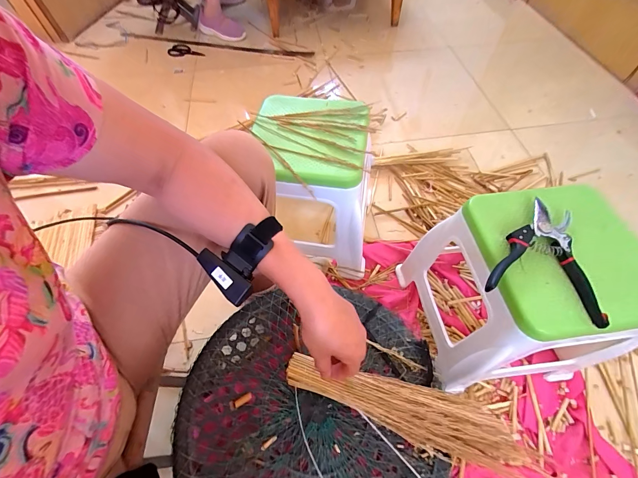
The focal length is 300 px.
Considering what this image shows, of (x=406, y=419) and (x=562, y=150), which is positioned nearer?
(x=406, y=419)

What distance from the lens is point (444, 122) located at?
106.4 cm

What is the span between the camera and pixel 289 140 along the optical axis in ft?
1.94

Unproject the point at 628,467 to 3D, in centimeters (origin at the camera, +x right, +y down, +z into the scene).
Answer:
(58.4, 43.0, 55.7)

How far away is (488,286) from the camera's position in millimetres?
402

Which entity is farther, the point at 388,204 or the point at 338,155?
the point at 388,204

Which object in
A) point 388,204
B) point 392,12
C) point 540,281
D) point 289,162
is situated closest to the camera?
point 540,281

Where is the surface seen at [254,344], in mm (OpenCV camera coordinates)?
(-101, 165, 464)

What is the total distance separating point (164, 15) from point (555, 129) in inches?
70.90

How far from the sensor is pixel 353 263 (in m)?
0.72

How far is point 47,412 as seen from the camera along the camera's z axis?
0.775ft

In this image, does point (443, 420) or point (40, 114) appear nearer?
point (40, 114)

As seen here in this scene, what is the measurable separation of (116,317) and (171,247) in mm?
108

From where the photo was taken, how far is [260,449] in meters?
0.39

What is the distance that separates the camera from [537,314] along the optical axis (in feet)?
1.28

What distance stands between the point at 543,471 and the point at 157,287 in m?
0.75

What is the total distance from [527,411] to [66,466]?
738 millimetres

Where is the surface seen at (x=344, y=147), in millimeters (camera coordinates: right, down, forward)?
(48, -177, 568)

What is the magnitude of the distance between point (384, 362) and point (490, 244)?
24.3 cm

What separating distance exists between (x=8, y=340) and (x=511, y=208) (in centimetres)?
58.5

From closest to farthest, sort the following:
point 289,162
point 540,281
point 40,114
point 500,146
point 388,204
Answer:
point 40,114 < point 540,281 < point 289,162 < point 388,204 < point 500,146

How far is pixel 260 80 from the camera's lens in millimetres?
1264

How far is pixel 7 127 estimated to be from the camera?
0.17 meters
